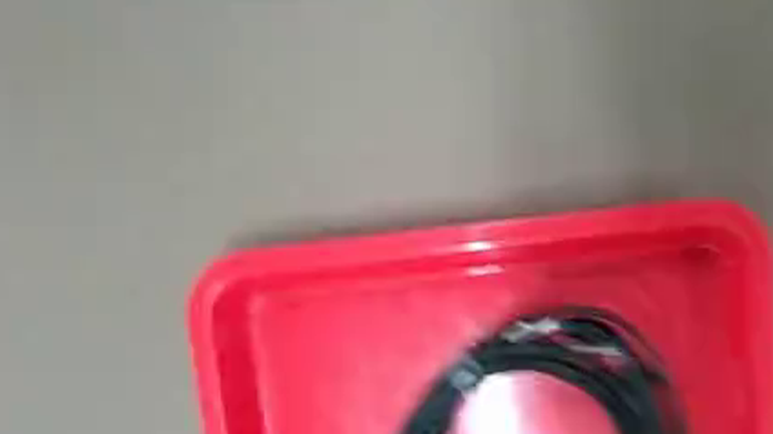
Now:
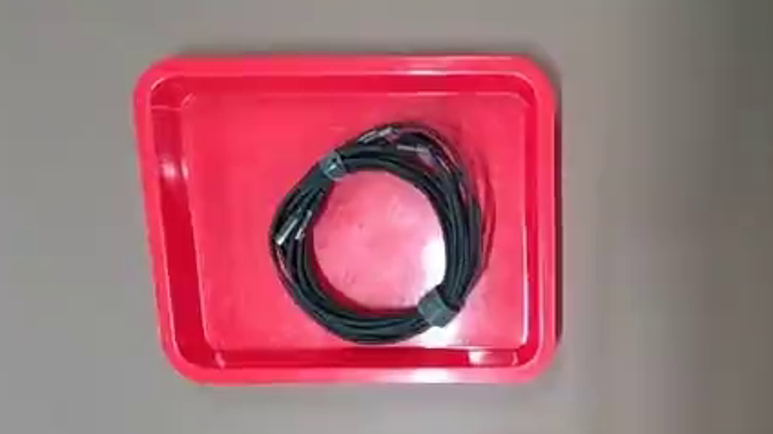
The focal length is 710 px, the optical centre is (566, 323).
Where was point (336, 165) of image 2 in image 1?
[470, 372]
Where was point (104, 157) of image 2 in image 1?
[151, 391]
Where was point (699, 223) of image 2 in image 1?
out of view
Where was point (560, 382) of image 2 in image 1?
out of view
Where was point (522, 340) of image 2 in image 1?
out of view
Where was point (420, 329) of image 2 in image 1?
out of view
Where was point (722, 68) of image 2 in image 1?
out of view
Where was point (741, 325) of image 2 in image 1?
out of view
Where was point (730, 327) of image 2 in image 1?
out of view
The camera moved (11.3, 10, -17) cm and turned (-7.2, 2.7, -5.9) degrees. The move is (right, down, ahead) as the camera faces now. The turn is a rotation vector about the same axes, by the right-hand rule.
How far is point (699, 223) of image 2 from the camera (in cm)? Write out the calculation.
Same point in image 1: out of view, so can't triangulate
Depth by eye: about 60.5 cm
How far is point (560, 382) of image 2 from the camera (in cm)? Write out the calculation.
Same point in image 1: out of view, so can't triangulate
Depth by eye: about 63.0 cm
